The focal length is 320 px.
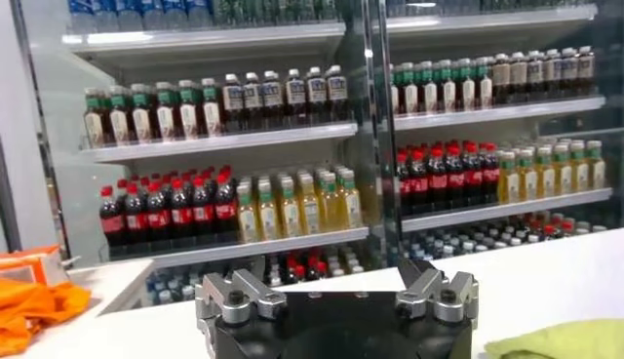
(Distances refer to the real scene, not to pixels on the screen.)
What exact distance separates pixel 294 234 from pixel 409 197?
0.424 m

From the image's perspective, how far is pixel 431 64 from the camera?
1.132 meters

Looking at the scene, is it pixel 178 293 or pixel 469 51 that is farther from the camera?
pixel 469 51

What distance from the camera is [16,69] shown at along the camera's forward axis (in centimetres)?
144.2

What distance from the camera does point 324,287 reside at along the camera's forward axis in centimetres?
54.2

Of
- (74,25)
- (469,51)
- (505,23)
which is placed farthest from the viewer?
(469,51)

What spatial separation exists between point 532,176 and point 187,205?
1.233m

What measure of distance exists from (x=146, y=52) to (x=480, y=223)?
1467 millimetres

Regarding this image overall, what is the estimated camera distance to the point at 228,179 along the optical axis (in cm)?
106.9

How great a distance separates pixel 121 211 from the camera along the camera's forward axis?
100.0 cm

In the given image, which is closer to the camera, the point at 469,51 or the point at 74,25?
the point at 74,25

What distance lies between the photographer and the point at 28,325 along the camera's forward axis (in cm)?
49.5

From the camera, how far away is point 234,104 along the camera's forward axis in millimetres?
1040

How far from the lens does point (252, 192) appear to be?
1.112 m

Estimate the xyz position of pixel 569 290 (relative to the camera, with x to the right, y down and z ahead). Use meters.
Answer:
(0.374, 0.153, 0.462)

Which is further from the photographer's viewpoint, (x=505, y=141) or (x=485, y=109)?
(x=505, y=141)

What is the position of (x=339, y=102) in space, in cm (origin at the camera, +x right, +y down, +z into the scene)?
(9.5, -27.9, 110.2)

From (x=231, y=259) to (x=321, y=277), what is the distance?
383 mm

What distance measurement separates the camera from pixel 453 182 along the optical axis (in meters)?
1.153

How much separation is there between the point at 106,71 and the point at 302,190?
851mm

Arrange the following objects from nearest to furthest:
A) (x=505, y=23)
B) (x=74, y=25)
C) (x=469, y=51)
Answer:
(x=74, y=25) → (x=505, y=23) → (x=469, y=51)

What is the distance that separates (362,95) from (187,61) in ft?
2.291

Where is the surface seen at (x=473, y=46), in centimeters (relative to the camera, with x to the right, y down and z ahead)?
(72.8, -62.3, 144.1)
